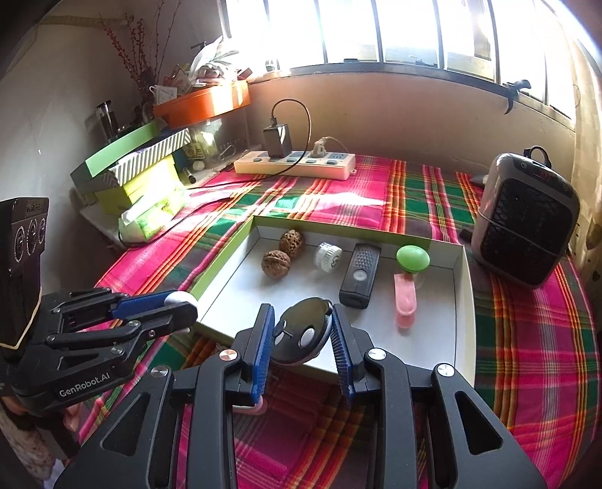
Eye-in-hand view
The surface at x=365, y=100 closer than 71 centimetres to the lens?
Answer: yep
which is deeper the surface at x=418, y=91 or the surface at x=226, y=105
Answer: the surface at x=226, y=105
How far off is the surface at x=400, y=341 from whoever took this picture? Round it. Don't use digits.
Answer: seventeen centimetres
